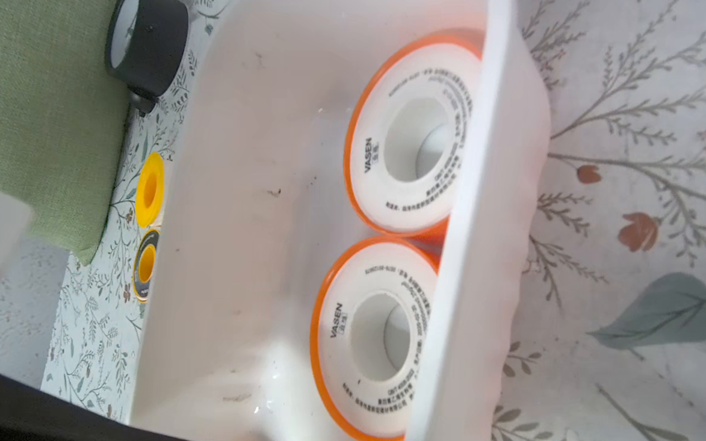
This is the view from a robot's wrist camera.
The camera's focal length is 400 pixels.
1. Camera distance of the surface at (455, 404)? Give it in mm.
It's roughly 107 millimeters from the lens.
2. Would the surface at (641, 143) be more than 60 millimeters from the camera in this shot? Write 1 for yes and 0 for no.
1
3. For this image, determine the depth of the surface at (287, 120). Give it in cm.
Somewhere near 22.7 centimeters.
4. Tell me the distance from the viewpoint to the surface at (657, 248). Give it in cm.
Its depth is about 11.2 centimeters.
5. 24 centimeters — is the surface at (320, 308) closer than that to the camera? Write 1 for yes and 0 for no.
1
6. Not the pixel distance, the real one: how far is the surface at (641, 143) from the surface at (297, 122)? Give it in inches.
The distance is about 6.4 inches.
